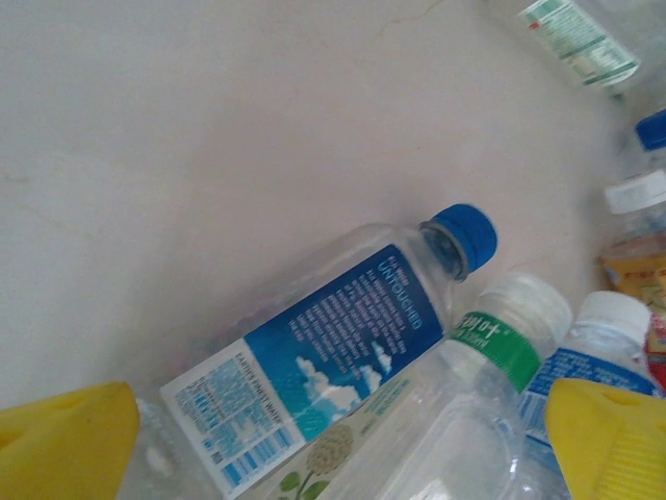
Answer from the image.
[request] Suppose the wrist-camera picture is spun 180 degrees. Of the white label located at (563,26) or the blue-capped bottle located at (346,320), which ends up closer to the image's bottom?
[reply] The white label
[request] Placing cropped thumbnails of the blue label located at (325,353) and the white label located at (563,26) side by side in their original left-to-right order, which would be at the left end, the white label located at (563,26) or the blue label located at (325,353)?
[reply] The blue label
[request] Cutting a taut straight cable from the camera to each object, which object, the blue-capped bottle located at (346,320) or the white label located at (563,26), gets the longer cable?
[reply] The white label
[request] Using a camera frame where z increases straight out from the lens, is the z value of the white label located at (563,26) smaller than that of the blue-capped bottle located at (346,320)?
[reply] No
[request] Moving the center of a region of interest from the white label located at (563,26) over to the blue label located at (325,353), is the horizontal move to the right or left?
[reply] Left
